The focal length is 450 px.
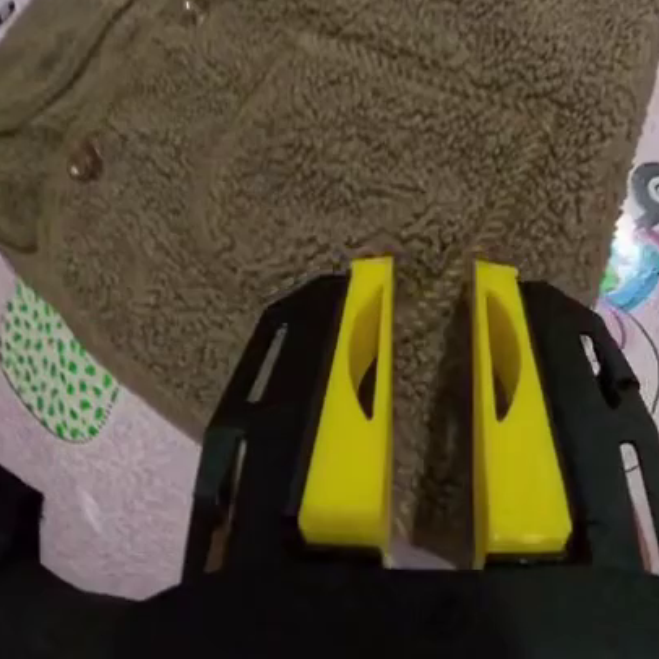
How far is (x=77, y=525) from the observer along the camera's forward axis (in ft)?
0.838

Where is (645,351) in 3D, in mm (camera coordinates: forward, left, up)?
(177, -144, -14)

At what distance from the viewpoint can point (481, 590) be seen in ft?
0.163

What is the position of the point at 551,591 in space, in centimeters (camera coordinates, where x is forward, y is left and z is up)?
(4.7, -2.5, -3.3)

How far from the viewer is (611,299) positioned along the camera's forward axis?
0.185 m

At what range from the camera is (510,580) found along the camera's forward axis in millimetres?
50

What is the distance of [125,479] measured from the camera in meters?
0.247

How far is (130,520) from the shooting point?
243mm

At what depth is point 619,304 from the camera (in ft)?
0.601

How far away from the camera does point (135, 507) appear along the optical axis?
243 mm

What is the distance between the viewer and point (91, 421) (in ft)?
0.847
